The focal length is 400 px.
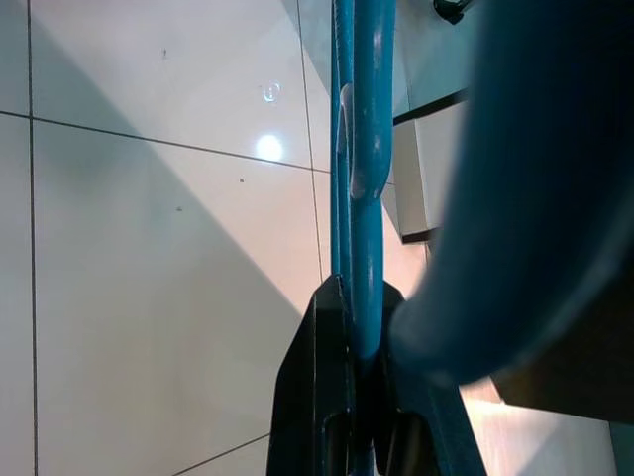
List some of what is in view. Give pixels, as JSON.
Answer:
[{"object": "blue hanger", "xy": [362, 149]}]

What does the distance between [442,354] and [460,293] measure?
0.011 m

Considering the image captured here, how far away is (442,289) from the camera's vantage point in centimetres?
7.3

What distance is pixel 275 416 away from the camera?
65 millimetres

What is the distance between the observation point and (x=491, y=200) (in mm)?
65

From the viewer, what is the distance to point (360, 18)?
60mm

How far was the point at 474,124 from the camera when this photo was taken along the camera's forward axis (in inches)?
2.55

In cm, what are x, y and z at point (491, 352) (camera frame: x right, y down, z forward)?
(2.8, 2.2, 7.1)

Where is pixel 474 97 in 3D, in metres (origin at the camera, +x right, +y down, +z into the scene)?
(0.023, -0.020, 0.064)

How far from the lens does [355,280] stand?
0.071 metres

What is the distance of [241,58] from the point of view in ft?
2.823

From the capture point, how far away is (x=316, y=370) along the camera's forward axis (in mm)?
69

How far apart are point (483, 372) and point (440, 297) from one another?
0.049 feet

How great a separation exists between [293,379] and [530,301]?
0.041 m

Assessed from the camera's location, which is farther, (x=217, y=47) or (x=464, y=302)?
(x=217, y=47)

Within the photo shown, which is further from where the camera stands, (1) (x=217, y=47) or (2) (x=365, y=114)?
(1) (x=217, y=47)

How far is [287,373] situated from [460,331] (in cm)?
3.0
